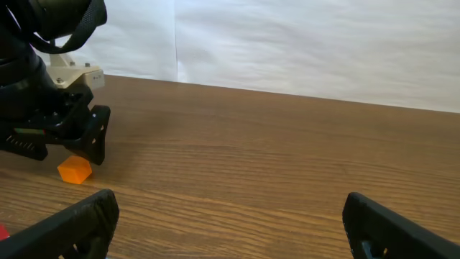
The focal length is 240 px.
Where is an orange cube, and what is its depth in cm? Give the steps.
Position in the image: (74, 170)
Edge pixels: (65, 160), (85, 180)
Span in pixels = √((85 − 65)² + (180 − 160)²) = 28 px
True span ≈ 3.7 cm
Depth = focal length × true span ÷ span in pixels = 240 × 3.7 ÷ 28 = 31.7 cm
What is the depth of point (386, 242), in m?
0.070
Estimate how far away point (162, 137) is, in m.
0.422
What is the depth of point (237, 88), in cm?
62.5
